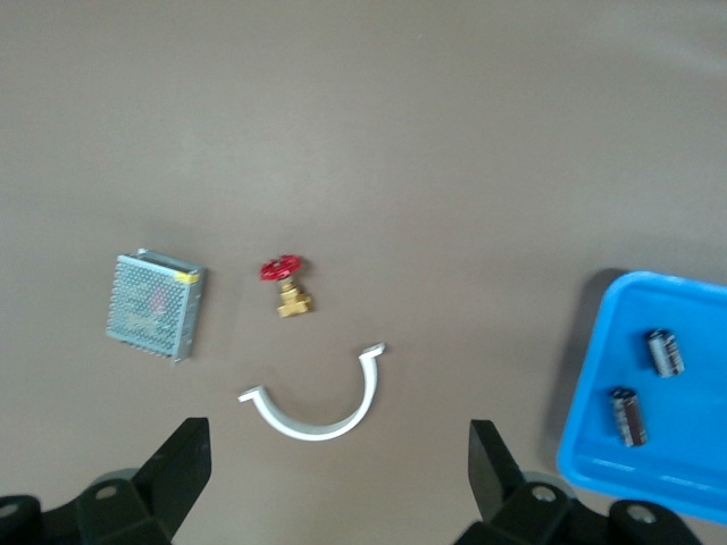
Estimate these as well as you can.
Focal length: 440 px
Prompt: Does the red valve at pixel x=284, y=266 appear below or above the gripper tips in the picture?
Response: above

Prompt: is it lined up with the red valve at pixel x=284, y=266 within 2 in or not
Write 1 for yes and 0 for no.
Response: 0

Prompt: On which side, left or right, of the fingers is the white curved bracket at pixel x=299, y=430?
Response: left

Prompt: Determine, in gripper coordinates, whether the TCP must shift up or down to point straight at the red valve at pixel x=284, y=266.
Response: up

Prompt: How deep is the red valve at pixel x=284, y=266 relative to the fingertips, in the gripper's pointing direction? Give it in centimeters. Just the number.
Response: 36.8

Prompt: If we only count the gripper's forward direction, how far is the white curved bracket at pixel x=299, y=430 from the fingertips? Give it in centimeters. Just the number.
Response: 39.6

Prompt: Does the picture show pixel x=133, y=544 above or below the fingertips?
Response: below

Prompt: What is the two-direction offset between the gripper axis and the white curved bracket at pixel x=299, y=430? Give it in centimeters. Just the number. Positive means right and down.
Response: (-7.9, 17.4)

